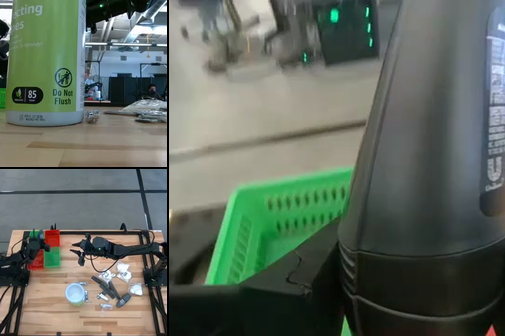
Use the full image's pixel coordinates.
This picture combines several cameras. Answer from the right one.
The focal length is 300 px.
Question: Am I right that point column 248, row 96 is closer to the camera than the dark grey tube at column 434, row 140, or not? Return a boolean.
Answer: False

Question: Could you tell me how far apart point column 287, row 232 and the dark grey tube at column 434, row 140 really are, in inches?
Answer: I get 8.2 inches.

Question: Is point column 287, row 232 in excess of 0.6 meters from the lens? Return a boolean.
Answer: False

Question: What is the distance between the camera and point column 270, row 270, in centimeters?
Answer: About 6.7 centimeters from the camera.

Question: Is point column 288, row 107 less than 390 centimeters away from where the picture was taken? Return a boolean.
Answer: True

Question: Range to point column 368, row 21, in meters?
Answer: About 2.468 meters.

